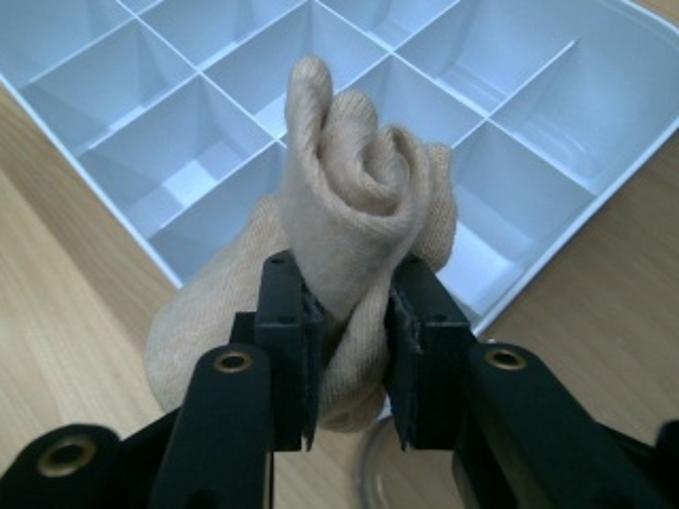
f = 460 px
Question: Compared with pixel (160, 81), is pixel (122, 204) closer to the camera? Answer yes or no.
Answer: Yes.

Question: How much greater is the camera distance to pixel (567, 121) than to pixel (506, 134)?
Answer: Roughly 0.055 m.

Question: Check: pixel (20, 111) nearer than 0.13 m to camera? Answer yes or no.
Answer: No.

